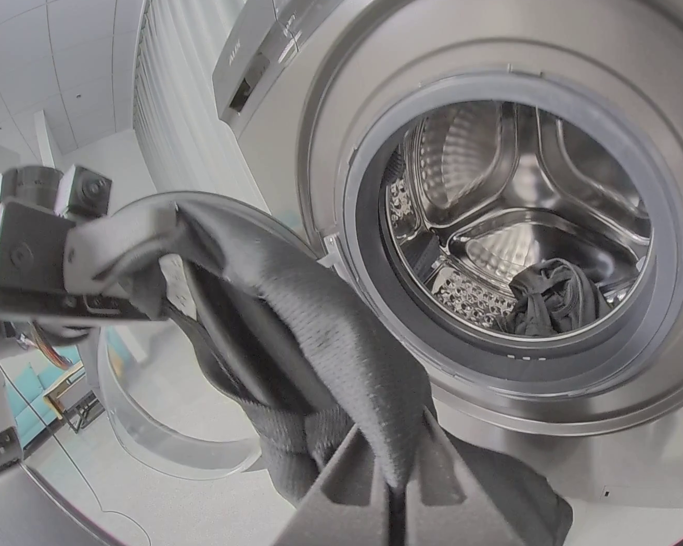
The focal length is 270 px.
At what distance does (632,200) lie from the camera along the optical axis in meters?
0.258

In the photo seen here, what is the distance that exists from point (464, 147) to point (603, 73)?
370mm

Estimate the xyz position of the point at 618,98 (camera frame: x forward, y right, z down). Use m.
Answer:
(0.081, 0.148, -0.097)

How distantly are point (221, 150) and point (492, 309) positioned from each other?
166.1cm

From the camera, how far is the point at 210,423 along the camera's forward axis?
1.313 feet

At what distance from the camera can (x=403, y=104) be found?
6.96 inches

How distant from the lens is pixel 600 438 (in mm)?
183

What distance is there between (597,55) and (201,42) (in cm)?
182.4

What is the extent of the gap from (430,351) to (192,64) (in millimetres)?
1977

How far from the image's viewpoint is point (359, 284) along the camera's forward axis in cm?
34.5

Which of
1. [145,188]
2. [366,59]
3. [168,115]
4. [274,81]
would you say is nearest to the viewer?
[366,59]

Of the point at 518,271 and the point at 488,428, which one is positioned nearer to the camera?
the point at 488,428

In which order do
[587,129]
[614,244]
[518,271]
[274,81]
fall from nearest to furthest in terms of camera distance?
[587,129] → [274,81] → [614,244] → [518,271]

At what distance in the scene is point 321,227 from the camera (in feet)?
1.156

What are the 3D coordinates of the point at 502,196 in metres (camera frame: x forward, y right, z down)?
(0.407, 0.279, -0.135)

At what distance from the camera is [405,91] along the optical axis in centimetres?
17.3

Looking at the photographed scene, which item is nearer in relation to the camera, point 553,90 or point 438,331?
point 553,90

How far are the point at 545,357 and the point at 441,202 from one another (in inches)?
14.64

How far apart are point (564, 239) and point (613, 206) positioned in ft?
0.348

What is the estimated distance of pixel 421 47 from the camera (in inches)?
5.80

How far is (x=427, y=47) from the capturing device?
0.145 metres

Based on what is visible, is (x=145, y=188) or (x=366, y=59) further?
(x=145, y=188)

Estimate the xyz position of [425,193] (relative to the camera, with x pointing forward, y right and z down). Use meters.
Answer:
(0.545, 0.178, -0.172)
